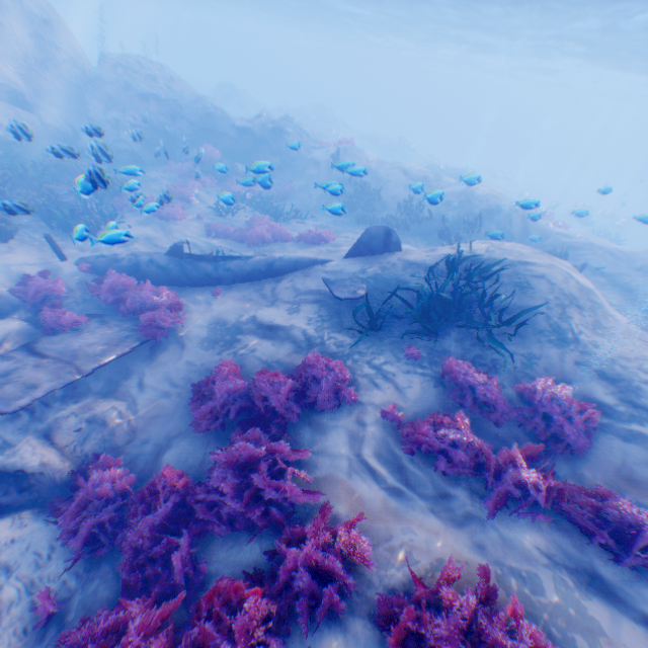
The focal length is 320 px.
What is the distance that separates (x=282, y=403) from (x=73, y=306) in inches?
287

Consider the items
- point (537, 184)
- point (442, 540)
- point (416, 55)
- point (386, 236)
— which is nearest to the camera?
point (442, 540)

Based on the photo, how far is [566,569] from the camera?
13.4 feet

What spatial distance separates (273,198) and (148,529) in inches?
741

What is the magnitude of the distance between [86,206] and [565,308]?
16911mm

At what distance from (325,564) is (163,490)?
2.79 metres

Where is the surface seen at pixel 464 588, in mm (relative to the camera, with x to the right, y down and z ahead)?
(1576, 2975, 3641)

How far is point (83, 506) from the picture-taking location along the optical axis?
525 cm

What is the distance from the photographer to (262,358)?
23.9 feet

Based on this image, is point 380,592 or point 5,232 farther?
point 5,232

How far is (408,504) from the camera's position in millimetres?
4699

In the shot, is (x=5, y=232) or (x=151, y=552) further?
(x=5, y=232)

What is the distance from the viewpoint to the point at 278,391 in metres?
5.73

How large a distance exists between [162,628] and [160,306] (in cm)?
693

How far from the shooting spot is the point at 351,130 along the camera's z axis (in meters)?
40.3

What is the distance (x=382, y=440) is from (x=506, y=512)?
2.00 m

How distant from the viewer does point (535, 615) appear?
3668 mm

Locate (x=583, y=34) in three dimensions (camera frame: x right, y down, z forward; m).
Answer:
(20.36, -22.67, 25.41)

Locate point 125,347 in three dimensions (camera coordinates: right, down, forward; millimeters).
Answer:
(-4522, 541, 7363)

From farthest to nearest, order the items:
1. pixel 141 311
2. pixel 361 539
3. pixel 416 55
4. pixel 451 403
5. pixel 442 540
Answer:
1. pixel 416 55
2. pixel 141 311
3. pixel 451 403
4. pixel 442 540
5. pixel 361 539

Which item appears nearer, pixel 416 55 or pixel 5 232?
pixel 5 232

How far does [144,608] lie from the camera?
382 cm

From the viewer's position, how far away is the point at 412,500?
4.75 metres
